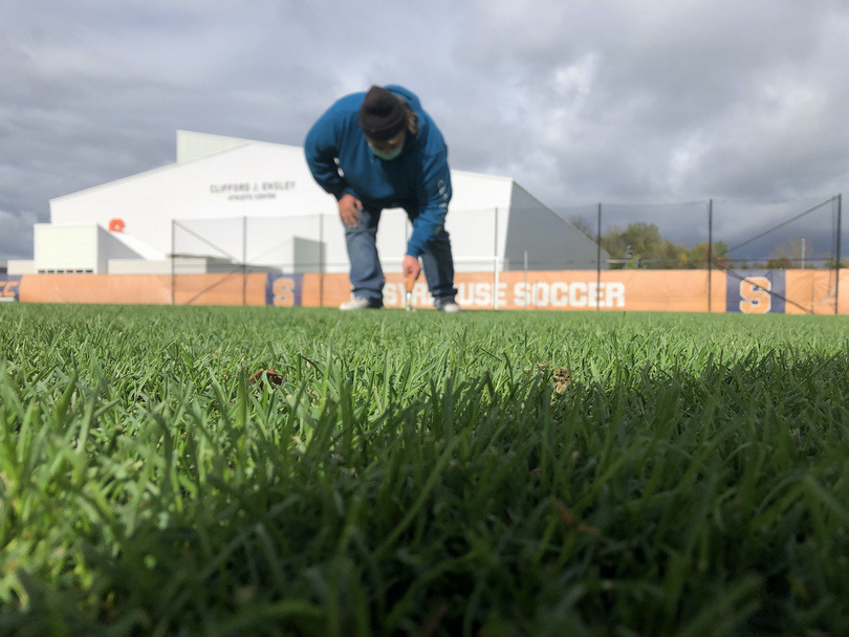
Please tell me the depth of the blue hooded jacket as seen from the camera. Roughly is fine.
3.2 meters
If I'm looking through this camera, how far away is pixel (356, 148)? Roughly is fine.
3.1 meters
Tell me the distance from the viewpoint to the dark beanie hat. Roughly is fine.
2.9 meters
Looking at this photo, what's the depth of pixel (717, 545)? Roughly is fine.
1.3 meters
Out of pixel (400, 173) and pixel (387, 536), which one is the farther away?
pixel (400, 173)
